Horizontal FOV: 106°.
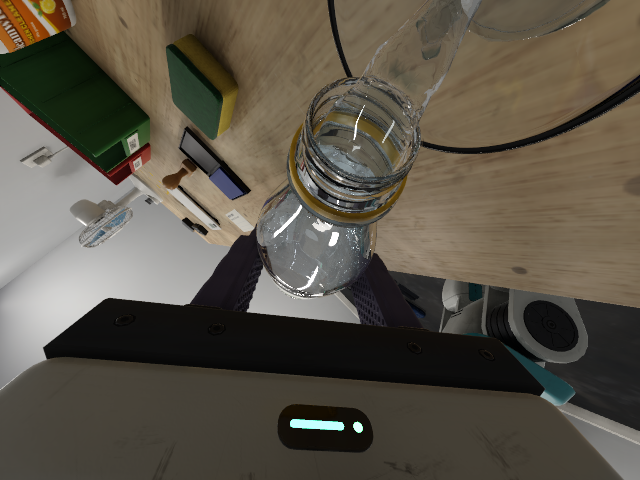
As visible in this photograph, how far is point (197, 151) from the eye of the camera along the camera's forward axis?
0.46m

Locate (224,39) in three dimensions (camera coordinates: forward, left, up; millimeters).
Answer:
(224, 88, 186)

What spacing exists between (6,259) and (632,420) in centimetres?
463.2

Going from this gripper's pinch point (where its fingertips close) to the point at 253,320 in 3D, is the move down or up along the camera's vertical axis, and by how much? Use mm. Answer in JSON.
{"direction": "down", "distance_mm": 27}

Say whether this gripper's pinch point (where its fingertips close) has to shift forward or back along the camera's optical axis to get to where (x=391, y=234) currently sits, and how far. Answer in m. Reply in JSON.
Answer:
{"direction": "forward", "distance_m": 0.096}

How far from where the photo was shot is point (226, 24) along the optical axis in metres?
0.21

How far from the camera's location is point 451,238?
0.25 metres

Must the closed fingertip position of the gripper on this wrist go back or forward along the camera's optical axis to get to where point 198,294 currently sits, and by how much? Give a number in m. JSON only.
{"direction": "back", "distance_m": 0.112}

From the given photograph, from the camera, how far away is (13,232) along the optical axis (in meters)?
1.26

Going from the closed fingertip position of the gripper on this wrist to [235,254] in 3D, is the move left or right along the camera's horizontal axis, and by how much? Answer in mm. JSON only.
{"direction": "left", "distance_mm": 36}

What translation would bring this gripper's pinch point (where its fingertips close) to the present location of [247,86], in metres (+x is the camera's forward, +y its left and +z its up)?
(0.045, 0.066, 0.158)

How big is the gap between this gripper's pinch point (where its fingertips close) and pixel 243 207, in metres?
0.41

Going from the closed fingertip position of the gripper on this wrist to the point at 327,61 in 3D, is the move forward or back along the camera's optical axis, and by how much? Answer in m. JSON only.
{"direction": "back", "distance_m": 0.026}

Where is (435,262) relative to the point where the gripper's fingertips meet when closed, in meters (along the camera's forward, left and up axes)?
(0.086, -0.151, -0.030)

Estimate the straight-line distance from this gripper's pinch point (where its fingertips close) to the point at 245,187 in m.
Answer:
0.30

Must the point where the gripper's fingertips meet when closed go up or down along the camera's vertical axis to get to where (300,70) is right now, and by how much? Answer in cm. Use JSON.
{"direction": "up", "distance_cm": 13.8}

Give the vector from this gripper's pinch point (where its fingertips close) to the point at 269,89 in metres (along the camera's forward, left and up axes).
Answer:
(0.030, 0.040, 0.145)

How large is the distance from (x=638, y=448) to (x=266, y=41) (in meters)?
3.60

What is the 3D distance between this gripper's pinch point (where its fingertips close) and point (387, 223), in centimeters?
12.5

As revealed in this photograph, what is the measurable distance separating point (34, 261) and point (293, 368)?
122.32 inches
